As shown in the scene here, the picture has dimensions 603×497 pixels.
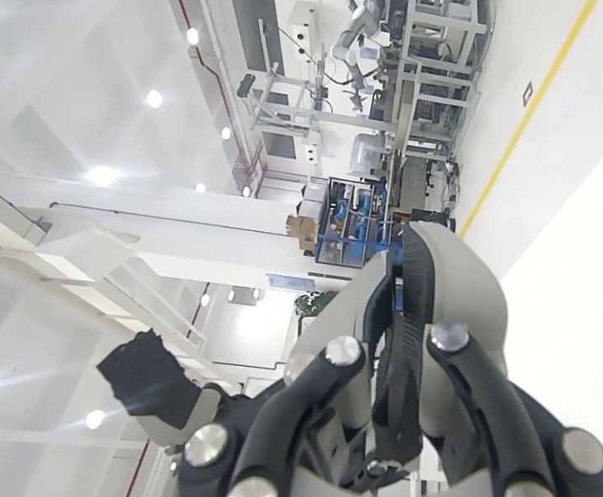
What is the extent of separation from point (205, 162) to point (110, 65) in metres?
2.59

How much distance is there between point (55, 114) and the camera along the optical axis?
24.692ft

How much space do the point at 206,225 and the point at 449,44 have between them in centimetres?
471.4

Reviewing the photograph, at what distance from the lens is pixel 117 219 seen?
690.9 cm

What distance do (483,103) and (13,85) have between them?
23.107ft

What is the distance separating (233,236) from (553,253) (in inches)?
249.01

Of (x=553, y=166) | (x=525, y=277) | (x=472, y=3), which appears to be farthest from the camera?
(x=472, y=3)

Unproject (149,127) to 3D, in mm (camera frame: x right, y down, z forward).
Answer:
(-3032, -2585, 8997)

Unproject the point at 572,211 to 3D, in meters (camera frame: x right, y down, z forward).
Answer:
(0.326, -0.045, 0.377)

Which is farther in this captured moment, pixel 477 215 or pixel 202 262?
pixel 202 262

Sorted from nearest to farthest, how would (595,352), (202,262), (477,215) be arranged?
(595,352), (477,215), (202,262)

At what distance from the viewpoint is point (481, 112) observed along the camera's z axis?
309.2 centimetres

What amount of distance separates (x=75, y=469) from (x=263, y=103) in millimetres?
7797

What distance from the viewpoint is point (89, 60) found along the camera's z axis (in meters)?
7.96

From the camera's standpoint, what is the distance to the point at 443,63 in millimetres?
3489

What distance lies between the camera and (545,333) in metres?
0.40

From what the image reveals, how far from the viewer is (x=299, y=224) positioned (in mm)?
6015

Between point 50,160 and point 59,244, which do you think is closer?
point 59,244

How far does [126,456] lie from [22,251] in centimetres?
494.2

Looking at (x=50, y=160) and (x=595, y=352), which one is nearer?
(x=595, y=352)

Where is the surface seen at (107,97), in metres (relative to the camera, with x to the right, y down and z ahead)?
(-3.520, -2.924, 8.339)

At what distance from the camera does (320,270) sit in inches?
241.67

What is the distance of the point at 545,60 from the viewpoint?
190.4 cm
